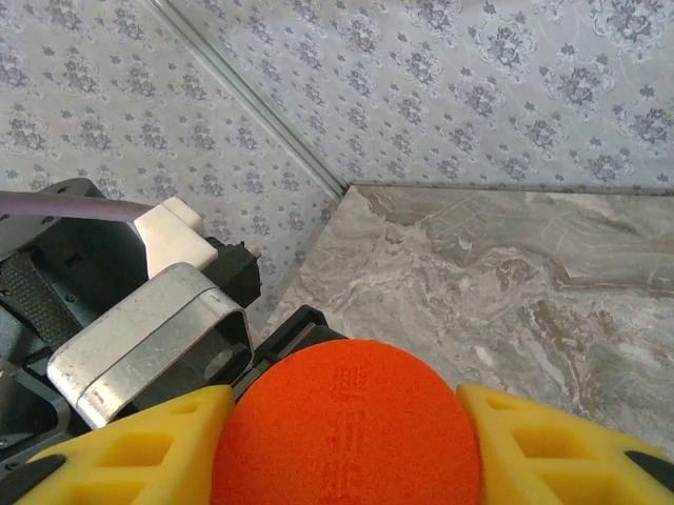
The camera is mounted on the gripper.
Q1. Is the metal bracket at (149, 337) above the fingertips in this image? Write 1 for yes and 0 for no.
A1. 1

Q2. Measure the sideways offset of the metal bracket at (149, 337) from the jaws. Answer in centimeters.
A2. Left 4.5 cm

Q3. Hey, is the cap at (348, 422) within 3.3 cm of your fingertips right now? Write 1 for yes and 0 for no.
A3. 1

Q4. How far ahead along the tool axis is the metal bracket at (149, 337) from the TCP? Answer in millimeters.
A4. 9 mm

